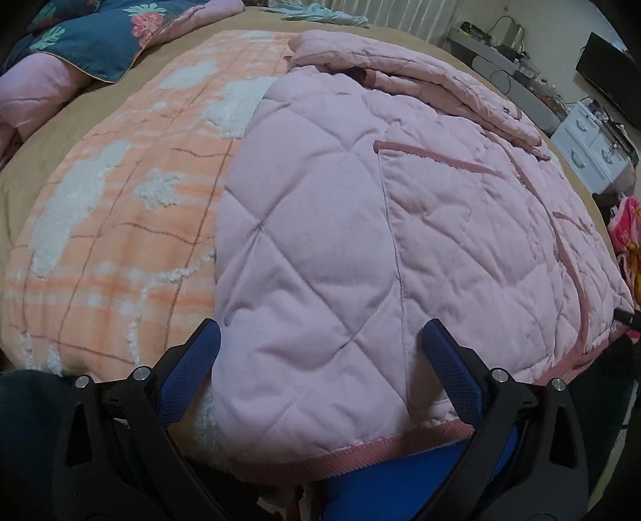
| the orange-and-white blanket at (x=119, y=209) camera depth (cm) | 12.4 |
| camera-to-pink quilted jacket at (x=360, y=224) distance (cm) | 11.9 |
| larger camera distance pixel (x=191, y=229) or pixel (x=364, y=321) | pixel (x=191, y=229) |
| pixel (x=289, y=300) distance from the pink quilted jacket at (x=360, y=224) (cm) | 5.1 |
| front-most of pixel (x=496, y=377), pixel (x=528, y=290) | pixel (x=496, y=377) |
